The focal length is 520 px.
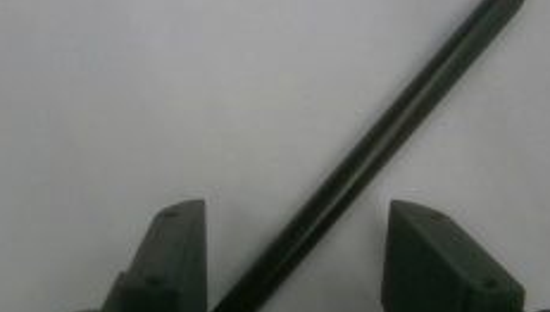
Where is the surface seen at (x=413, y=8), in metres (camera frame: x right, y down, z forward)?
(0.030, -0.032, 0.118)

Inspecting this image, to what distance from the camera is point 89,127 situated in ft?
0.370

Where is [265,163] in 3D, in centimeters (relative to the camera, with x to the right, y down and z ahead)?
(-0.2, 0.2, 11.3)

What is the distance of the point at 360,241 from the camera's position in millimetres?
111

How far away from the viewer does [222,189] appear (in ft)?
0.366

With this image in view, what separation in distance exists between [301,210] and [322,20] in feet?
0.138

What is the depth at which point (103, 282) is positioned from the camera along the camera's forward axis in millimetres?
108

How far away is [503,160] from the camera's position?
0.373 ft

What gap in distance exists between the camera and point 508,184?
4.45 inches

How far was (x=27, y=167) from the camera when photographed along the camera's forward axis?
11.1 cm

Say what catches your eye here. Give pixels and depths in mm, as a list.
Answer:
- thin black rod (365, 163): 110 mm

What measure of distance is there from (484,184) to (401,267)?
37 millimetres

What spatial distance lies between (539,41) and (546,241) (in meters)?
0.043

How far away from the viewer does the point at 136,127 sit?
11.3 centimetres

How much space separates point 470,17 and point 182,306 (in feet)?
0.288
